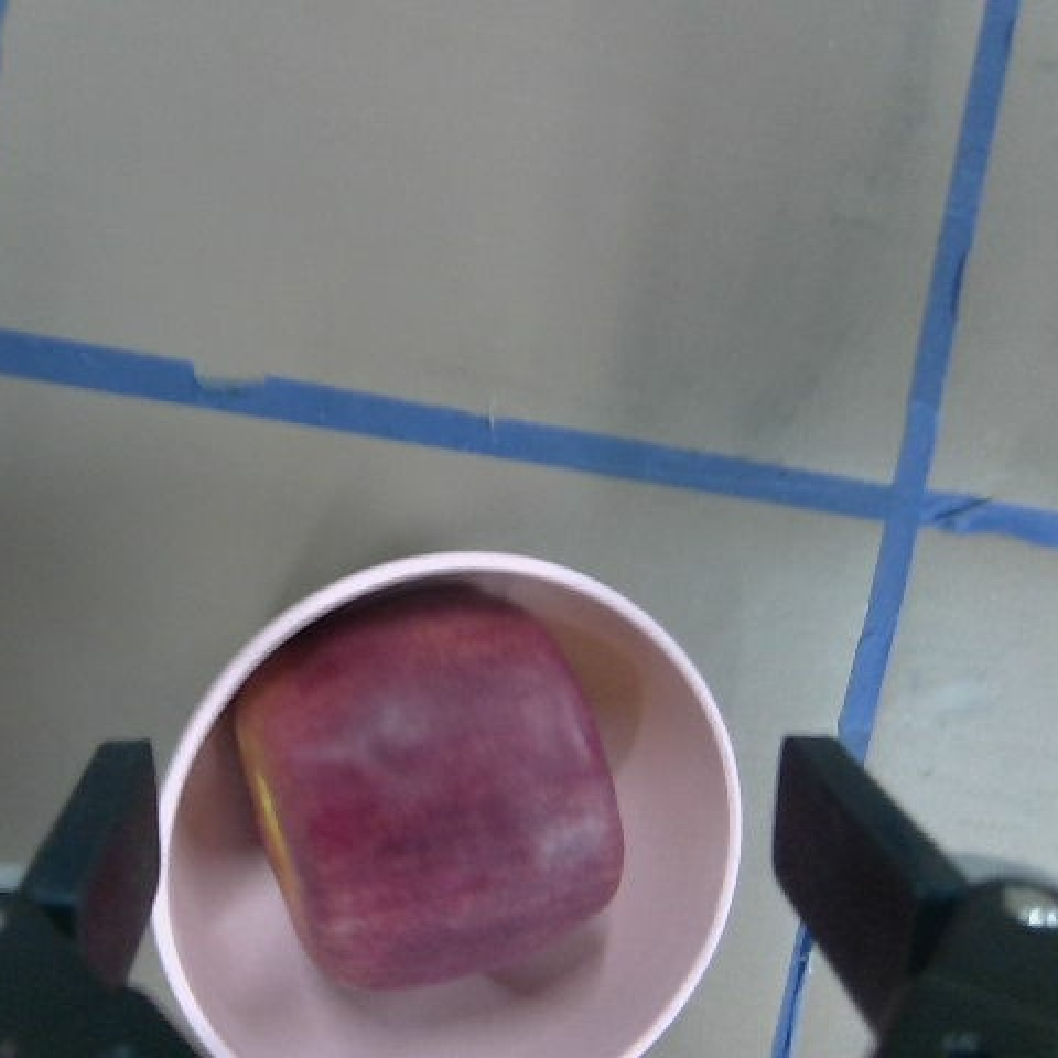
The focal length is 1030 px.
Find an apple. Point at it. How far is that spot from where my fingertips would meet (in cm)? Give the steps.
Where the fingertips would meet: pixel (462, 775), depth ≈ 15.9 cm
Apple: pixel (422, 754), depth ≈ 19.0 cm
Ahead = object depth - fingertip depth = 19.0 - 15.9 = 3.1 cm
Right of the fingertips ≈ -0.5 cm
Down from the fingertips ≈ 0.4 cm
Distance = sqrt(ahead^2 + right^2 + down^2) = sqrt(3.1^2 + (-0.5)^2 + 0.4^2) = 3.2 cm
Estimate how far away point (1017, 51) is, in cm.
26.6
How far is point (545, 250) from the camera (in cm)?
24.8
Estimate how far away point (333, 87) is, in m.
0.234
